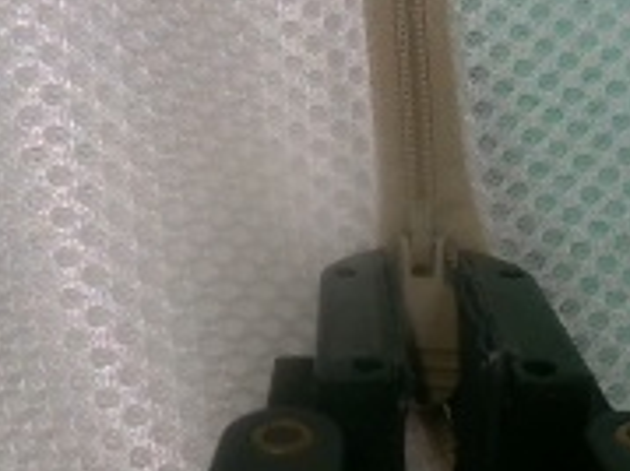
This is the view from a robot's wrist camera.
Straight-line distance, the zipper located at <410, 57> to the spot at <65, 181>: 2 inches.
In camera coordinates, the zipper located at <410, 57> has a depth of 4 inches.
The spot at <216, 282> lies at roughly 5 inches from the camera.
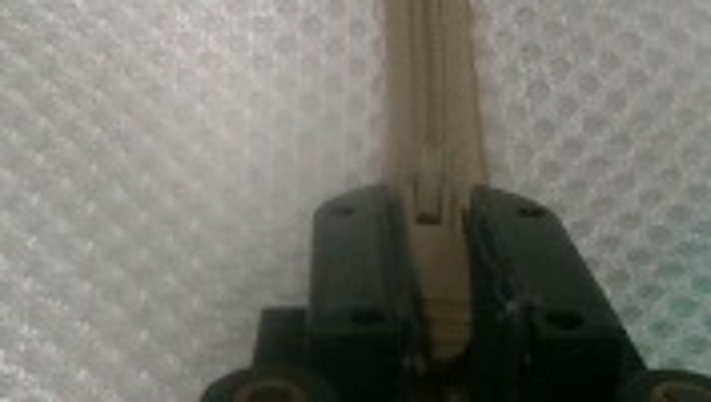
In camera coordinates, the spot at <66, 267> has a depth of 4 inches.
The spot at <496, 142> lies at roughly 4 inches from the camera.
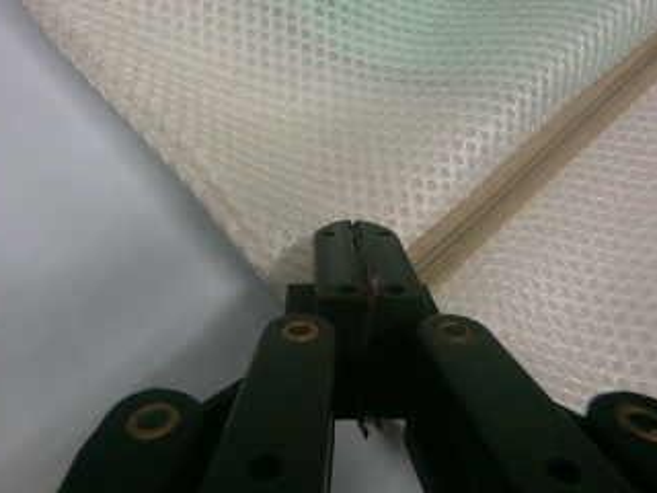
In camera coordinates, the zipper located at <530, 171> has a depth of 5 inches.
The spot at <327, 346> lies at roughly 3 inches from the camera.
